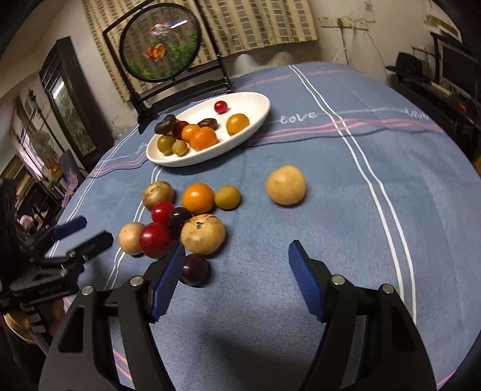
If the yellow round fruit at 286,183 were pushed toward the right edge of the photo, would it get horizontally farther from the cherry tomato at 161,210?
yes

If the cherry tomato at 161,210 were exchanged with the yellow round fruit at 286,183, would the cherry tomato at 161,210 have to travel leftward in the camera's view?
no

